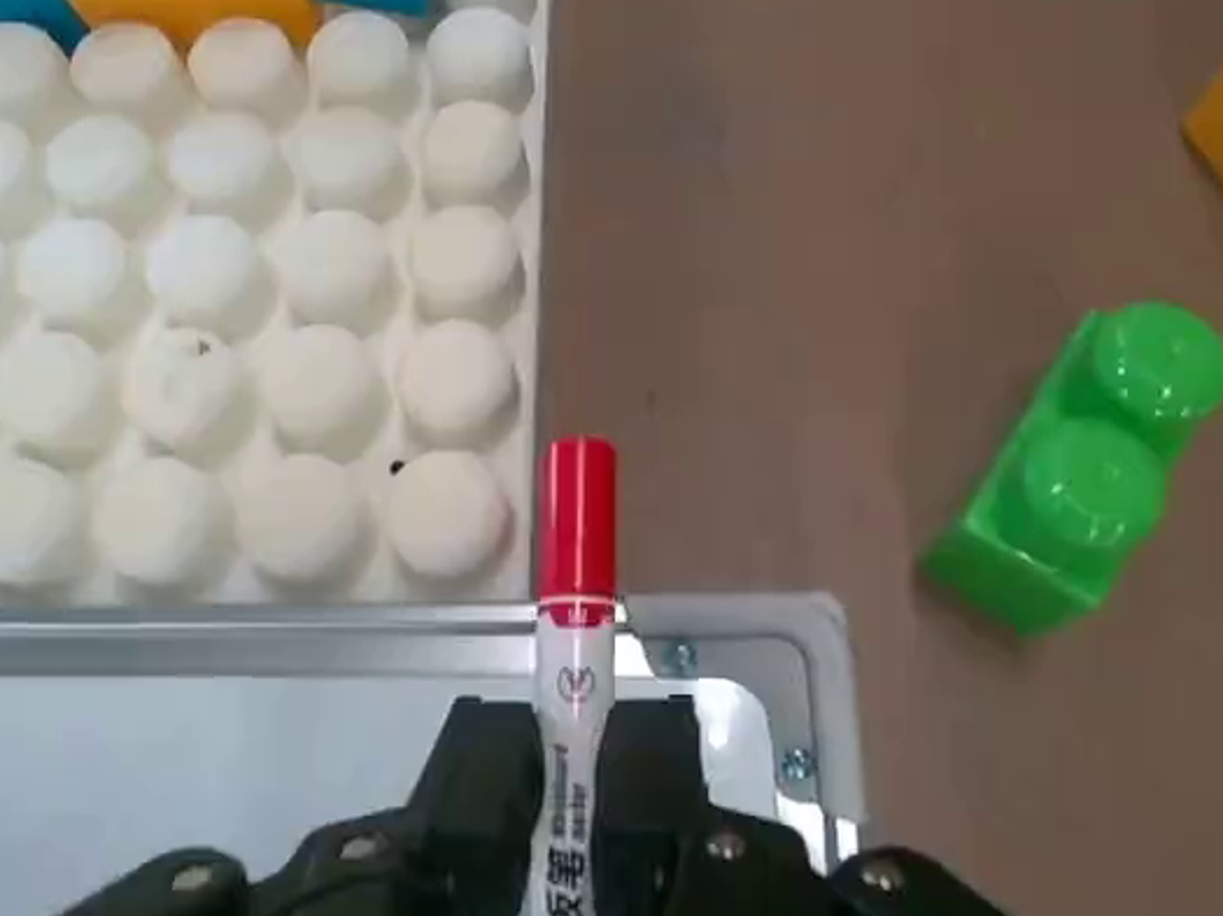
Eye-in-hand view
(1) Suppose a caption reads 'the green block @ 1082,467 appears on the right side of the baseplate'. Is the caption in error?
Solution: no
(2) From the camera's view, to catch the baseplate before it topples sideways into the green block @ 1082,467, put the support on its right or left side?
Solution: right
(3) If the camera had to dodge the whiteboard @ 157,733, which way should it dodge, right or left?
Solution: right
